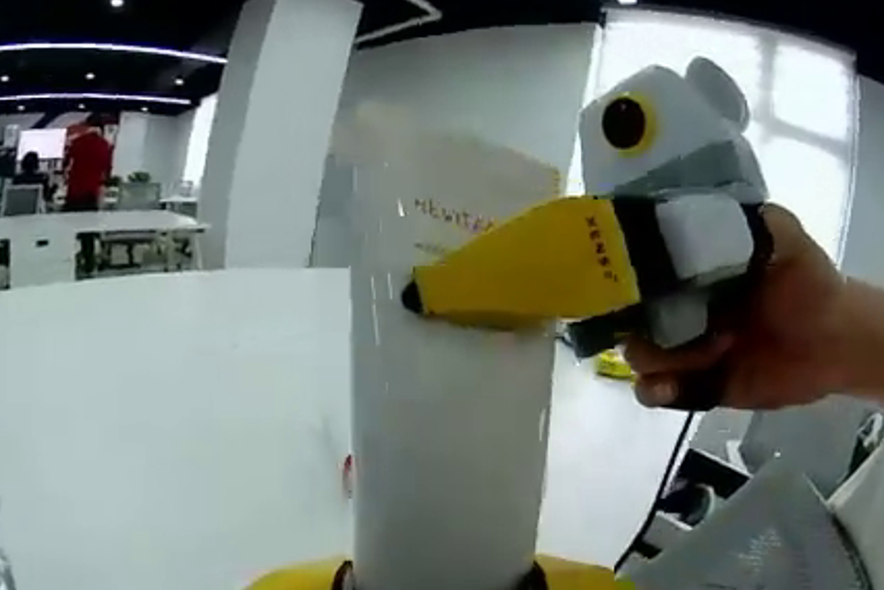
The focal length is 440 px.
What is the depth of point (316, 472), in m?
0.39
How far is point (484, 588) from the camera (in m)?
0.09
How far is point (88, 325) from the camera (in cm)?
55.9
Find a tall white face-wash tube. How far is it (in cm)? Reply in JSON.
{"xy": [449, 410], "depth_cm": 8.7}
